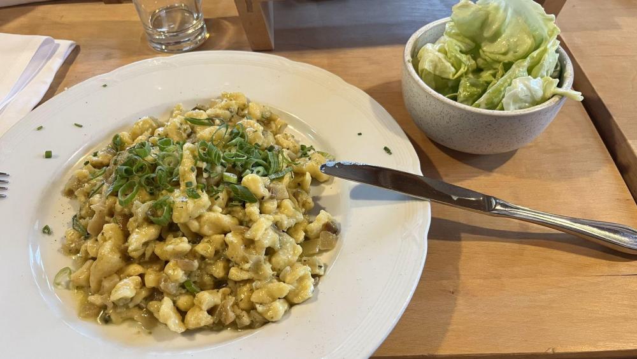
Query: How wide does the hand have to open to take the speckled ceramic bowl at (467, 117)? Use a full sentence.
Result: The real-world width of the speckled ceramic bowl at (467, 117) is close to 0.105 metres.
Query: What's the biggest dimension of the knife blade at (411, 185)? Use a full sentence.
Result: Along its longest axis, the knife blade at (411, 185) measures 0.120 metres.
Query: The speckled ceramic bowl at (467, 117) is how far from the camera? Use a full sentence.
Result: The z-distance from the camera to the speckled ceramic bowl at (467, 117) is 0.372 metres.
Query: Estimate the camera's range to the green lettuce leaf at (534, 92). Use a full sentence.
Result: The distance from the camera to the green lettuce leaf at (534, 92) is 0.368 metres.
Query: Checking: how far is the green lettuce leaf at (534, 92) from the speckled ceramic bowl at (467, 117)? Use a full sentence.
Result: The estimated distance from the speckled ceramic bowl at (467, 117) to the green lettuce leaf at (534, 92) is 0.047 metres.
